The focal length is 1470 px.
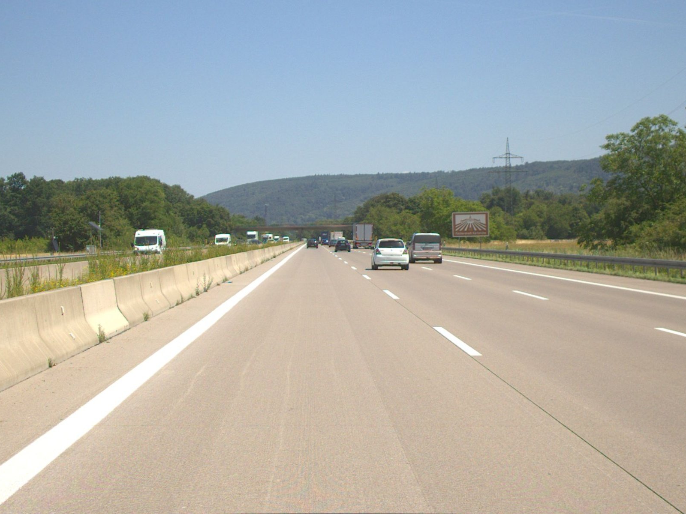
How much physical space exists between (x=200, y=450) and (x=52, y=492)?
1.81 meters

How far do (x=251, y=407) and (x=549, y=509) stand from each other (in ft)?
16.8

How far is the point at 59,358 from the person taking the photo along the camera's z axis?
1669 centimetres

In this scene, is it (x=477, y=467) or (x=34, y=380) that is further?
(x=34, y=380)

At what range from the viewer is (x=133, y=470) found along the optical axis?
957cm

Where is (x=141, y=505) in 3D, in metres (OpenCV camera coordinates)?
(-1.14, 1.40, 8.30)

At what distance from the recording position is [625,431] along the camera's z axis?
1161cm

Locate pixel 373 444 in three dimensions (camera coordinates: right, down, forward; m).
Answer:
(0.22, 1.37, 10.79)

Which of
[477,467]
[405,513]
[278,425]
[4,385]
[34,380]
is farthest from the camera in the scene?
[34,380]

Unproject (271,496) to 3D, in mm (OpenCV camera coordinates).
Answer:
(-421, 1396, 8602)

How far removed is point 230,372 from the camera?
53.9ft

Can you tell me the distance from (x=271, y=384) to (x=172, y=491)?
6.35 meters

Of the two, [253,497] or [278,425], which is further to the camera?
[278,425]

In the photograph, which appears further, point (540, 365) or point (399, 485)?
point (540, 365)

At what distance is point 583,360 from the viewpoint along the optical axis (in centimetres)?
1809

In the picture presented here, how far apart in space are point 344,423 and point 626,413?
2.57 metres

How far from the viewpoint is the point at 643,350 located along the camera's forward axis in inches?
781

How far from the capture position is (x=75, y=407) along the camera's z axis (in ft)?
42.8

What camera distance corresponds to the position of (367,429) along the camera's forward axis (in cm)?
1161

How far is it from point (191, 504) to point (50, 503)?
2.62 feet

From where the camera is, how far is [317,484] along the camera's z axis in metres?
9.06

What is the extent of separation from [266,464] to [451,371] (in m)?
7.15

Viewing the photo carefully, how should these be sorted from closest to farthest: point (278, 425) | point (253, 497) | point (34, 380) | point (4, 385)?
point (253, 497) < point (278, 425) < point (4, 385) < point (34, 380)
